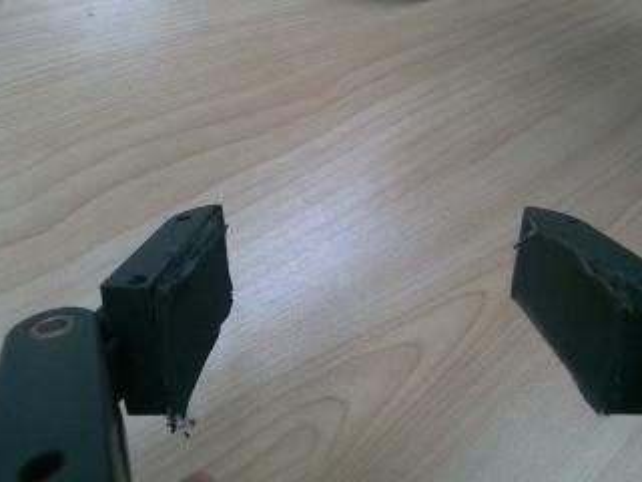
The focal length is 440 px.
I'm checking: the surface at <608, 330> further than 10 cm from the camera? no
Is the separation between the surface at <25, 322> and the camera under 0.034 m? no
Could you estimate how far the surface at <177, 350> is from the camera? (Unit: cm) 8.0
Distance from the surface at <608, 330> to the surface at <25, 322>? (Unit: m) 0.100
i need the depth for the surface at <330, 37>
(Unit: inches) 9.1
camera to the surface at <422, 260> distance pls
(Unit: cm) 18.3
